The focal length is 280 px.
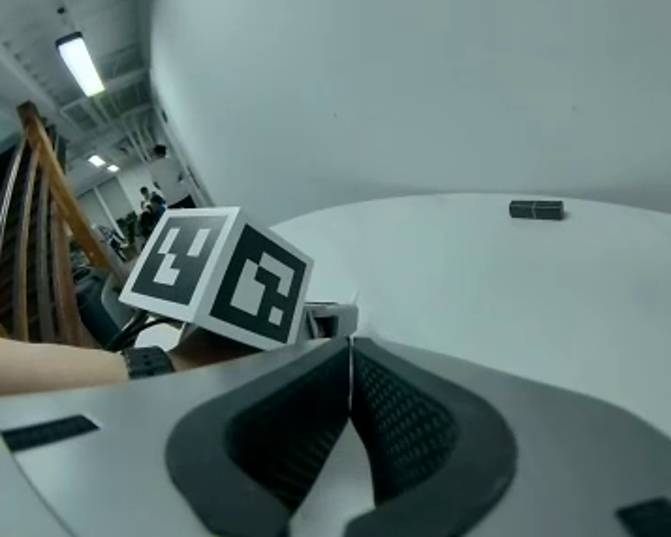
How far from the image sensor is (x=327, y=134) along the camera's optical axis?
27.39 inches

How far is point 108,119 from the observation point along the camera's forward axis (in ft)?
10.130

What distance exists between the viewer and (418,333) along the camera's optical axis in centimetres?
29.6

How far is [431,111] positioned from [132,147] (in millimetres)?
4955

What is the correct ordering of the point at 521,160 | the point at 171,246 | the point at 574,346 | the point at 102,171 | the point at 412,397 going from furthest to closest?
the point at 102,171 > the point at 521,160 > the point at 574,346 > the point at 171,246 > the point at 412,397

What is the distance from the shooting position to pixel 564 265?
0.843 ft

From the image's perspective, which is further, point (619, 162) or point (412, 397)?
point (619, 162)

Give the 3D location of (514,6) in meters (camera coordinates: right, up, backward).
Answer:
(0.225, 0.319, -0.219)

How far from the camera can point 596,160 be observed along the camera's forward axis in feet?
0.886

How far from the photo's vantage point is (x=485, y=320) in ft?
0.870

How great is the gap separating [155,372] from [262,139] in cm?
109.7

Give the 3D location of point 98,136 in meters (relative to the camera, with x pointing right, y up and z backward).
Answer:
(-3.724, 1.829, -3.402)

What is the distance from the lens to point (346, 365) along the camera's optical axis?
111 millimetres

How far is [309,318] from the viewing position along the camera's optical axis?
210 millimetres

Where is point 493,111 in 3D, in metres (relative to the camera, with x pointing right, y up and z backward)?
(0.237, 0.227, -0.343)

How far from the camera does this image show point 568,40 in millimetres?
203

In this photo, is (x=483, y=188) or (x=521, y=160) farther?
(x=483, y=188)

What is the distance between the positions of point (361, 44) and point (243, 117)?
808 millimetres

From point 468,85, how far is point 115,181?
17.500ft

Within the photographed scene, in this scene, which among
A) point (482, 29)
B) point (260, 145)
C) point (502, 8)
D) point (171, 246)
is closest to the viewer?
point (171, 246)

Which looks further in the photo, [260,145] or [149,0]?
[149,0]

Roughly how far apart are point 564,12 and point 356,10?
1.196 ft

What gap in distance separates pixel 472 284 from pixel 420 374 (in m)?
0.261
